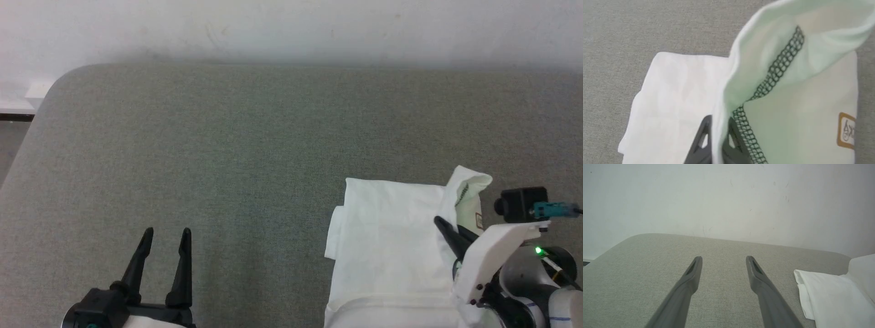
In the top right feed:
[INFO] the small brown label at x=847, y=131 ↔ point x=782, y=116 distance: 5.1 centimeters
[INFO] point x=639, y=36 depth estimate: 27.7 centimeters
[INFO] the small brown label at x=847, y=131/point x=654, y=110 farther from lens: point x=654, y=110
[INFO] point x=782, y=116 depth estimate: 14.0 centimeters
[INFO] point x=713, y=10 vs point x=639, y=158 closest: point x=639, y=158
